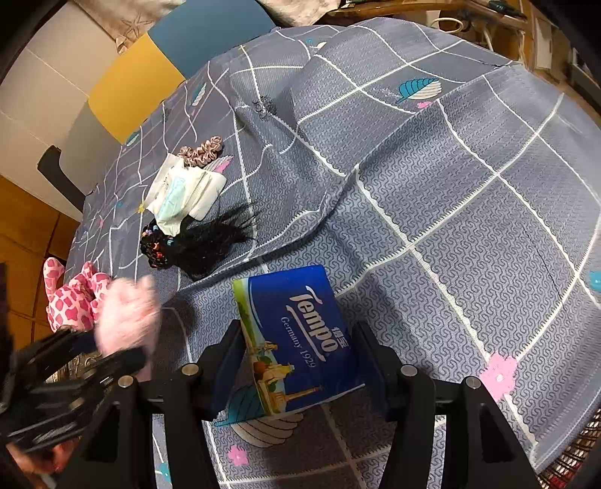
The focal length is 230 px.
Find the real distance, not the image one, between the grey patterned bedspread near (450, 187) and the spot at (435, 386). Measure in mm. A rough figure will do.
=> 140 millimeters
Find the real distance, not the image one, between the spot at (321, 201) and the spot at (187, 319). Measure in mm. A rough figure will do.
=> 160 millimeters
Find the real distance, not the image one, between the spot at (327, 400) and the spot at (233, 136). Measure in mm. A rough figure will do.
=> 318 millimeters
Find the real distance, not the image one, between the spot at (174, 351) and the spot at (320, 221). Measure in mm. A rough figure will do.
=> 181 millimeters
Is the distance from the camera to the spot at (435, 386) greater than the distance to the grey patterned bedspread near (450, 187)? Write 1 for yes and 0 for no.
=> 0
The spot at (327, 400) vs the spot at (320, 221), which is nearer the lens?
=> the spot at (327, 400)
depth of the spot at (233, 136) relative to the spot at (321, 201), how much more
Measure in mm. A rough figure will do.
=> 106 millimeters
